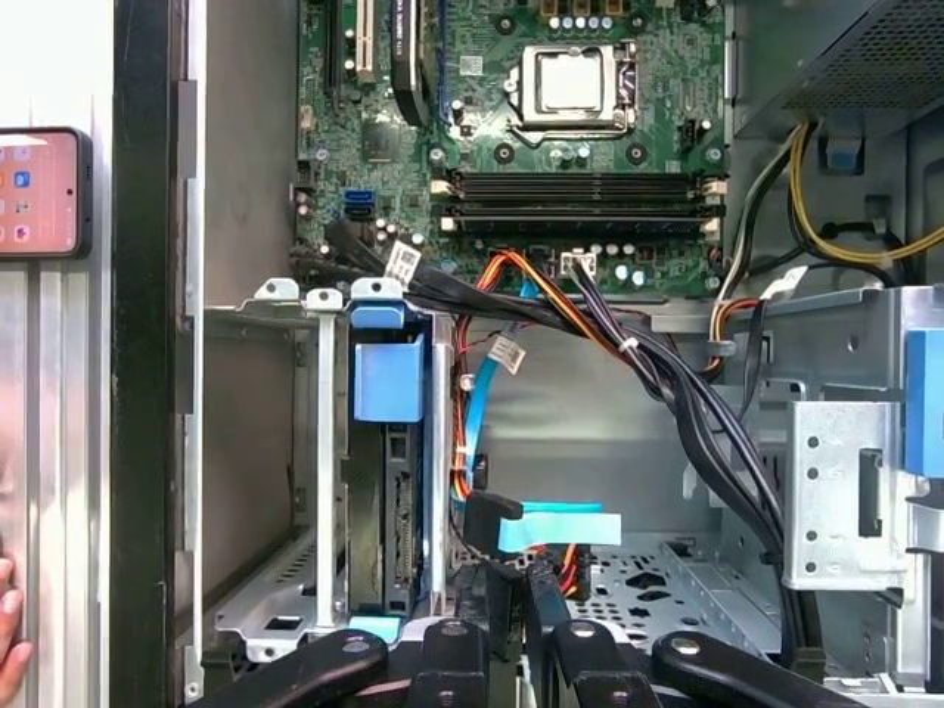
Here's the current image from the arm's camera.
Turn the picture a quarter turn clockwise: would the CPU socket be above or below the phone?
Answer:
below
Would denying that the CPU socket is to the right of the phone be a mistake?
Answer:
yes
